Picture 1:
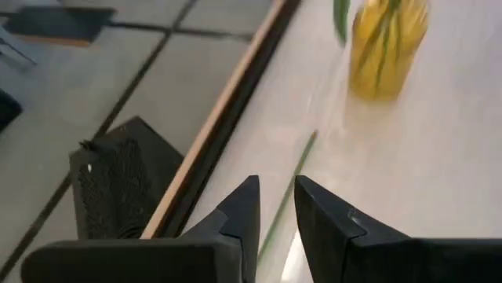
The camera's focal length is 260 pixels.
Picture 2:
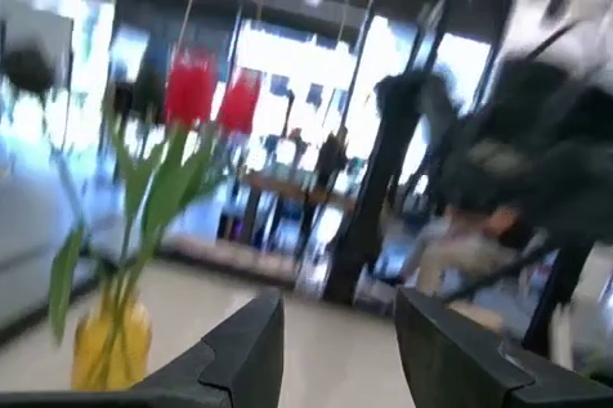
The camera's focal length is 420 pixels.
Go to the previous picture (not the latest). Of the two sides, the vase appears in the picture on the right.
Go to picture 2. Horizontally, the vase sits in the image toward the left.
